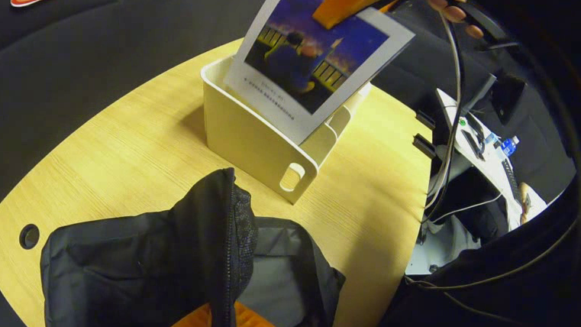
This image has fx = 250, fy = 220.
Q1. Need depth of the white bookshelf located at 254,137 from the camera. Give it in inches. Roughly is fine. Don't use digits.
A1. sixteen inches

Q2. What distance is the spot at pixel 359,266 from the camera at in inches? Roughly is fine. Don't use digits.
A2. eighteen inches

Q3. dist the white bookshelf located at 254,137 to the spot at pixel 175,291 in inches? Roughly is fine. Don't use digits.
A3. twelve inches

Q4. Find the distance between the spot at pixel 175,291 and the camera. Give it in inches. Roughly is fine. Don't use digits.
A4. ten inches

